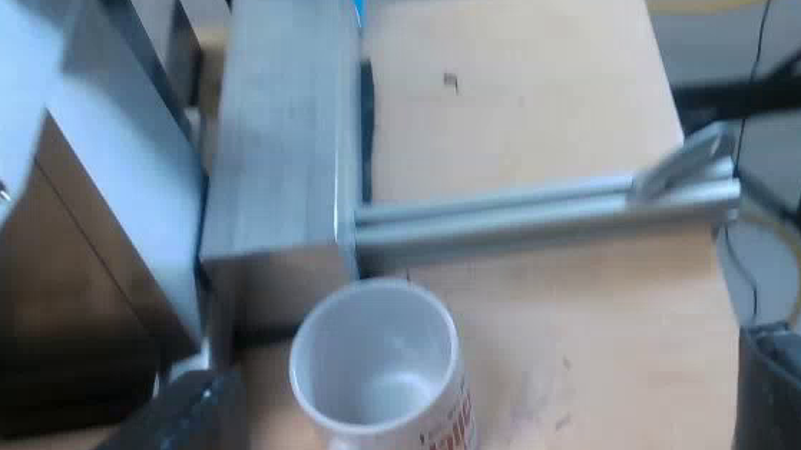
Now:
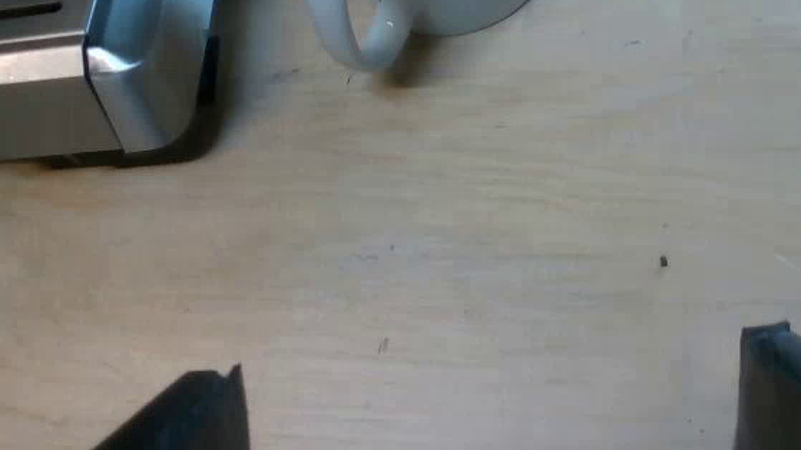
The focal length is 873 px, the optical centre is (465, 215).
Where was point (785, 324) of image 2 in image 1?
out of view
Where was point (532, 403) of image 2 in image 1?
out of view
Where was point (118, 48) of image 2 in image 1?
out of view
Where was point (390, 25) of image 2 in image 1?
out of view
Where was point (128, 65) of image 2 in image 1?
out of view
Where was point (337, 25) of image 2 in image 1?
out of view
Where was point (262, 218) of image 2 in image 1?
out of view
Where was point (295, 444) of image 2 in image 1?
out of view
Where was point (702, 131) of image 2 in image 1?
out of view
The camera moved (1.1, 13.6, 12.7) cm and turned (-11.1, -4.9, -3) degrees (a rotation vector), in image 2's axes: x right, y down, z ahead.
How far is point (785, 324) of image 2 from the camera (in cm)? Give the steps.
Same point in image 1: out of view, so can't triangulate
Depth by eye: about 27.8 cm
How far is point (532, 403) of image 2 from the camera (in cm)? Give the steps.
Same point in image 1: out of view, so can't triangulate
Depth by eye: about 28.1 cm
